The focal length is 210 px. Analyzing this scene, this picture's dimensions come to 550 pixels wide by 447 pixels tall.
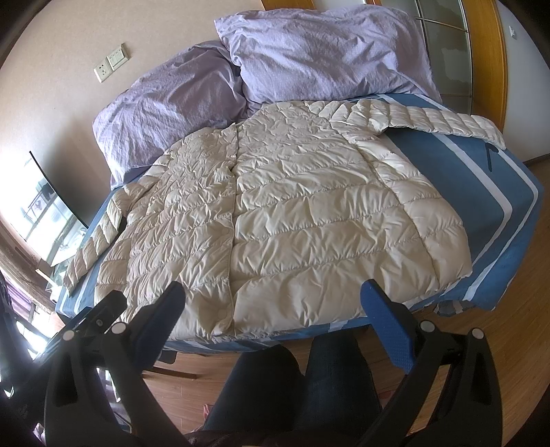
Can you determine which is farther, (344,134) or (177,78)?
(177,78)

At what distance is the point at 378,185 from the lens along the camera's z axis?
23.0cm

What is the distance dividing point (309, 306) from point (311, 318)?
11 millimetres

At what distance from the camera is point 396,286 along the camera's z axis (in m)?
0.150

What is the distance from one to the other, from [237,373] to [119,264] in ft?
1.107

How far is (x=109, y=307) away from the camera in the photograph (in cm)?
10.7

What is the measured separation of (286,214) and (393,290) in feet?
0.442

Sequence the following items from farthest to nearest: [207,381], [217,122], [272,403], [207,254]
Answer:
[207,381]
[217,122]
[272,403]
[207,254]

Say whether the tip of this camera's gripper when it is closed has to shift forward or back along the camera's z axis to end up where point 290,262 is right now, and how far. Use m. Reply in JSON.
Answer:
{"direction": "forward", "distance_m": 0.060}

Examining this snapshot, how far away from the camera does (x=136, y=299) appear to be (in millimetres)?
224

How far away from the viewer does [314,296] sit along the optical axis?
16.3cm

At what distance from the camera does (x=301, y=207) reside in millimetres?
229

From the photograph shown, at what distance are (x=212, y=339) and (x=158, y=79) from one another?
68.9 cm

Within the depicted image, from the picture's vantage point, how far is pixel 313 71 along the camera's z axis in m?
0.439

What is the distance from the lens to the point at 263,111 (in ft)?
1.632

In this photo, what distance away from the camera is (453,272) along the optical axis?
14.0 centimetres

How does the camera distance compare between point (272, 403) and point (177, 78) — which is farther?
point (177, 78)

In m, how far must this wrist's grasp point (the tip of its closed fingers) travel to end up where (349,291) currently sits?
0.069

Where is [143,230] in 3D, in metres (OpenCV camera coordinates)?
(-0.224, 0.012, 0.313)

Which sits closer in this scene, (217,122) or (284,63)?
(284,63)

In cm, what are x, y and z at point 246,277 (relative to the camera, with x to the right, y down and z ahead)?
(-2.7, 5.1, 19.4)

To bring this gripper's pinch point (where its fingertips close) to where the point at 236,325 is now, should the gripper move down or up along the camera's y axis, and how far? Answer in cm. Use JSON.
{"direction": "down", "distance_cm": 5.3}

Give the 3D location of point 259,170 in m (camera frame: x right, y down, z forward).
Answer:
(-0.022, -0.077, 0.301)

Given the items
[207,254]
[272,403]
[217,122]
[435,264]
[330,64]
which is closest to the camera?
[435,264]

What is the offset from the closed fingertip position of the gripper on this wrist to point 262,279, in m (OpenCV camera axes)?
(-0.012, 0.013, 0.057)

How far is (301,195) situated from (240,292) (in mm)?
129

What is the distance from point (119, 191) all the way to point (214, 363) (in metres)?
0.901
